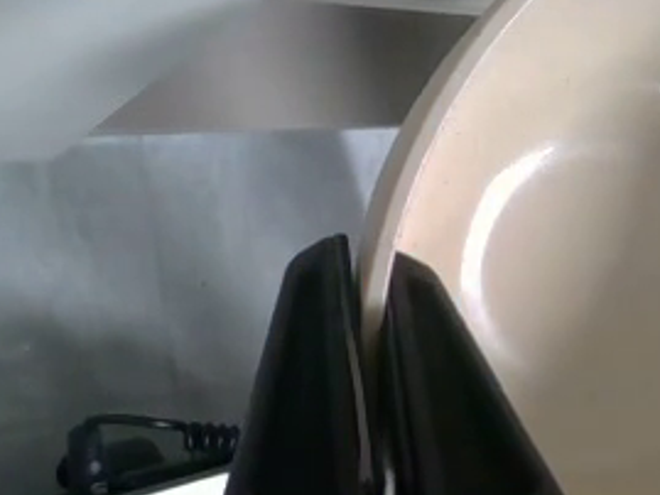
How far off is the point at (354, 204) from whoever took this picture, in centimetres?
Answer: approximately 89.7cm
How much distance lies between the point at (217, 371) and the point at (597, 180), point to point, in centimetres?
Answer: approximately 67.0cm
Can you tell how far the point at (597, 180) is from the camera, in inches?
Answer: approximately 6.8in
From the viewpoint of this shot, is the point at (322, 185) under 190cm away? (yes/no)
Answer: yes
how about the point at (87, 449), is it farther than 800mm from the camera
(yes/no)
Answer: no
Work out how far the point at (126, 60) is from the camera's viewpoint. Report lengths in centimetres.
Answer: approximately 39.5cm
